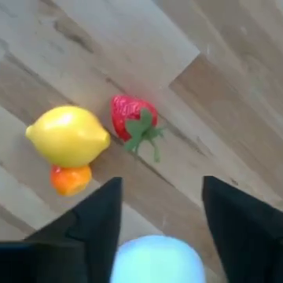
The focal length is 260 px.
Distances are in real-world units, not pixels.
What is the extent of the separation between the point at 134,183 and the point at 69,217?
152 millimetres

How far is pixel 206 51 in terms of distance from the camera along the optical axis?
172 mm

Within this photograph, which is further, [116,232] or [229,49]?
[229,49]

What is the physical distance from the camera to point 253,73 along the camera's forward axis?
175 millimetres

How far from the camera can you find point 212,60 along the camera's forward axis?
0.174 metres

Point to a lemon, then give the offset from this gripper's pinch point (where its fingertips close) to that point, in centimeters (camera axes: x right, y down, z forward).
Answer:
(68, 135), offset (-5.9, -2.3, 5.9)

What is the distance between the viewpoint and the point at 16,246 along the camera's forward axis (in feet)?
0.113

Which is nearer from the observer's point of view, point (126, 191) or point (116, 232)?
point (116, 232)

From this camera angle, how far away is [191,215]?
0.750ft

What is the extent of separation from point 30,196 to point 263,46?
0.743ft

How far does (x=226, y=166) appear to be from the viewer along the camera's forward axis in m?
0.205

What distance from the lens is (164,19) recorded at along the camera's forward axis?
166 mm

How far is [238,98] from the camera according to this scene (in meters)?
0.183

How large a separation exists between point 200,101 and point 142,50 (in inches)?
2.16

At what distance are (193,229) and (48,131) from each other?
155mm

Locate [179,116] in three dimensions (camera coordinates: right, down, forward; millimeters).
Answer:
(29, -19, 192)

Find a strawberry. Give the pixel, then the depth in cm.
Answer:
[134, 118], 16.5 cm

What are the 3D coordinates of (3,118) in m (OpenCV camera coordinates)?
(-0.111, -0.018, 0.206)

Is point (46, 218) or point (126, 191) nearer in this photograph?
point (126, 191)
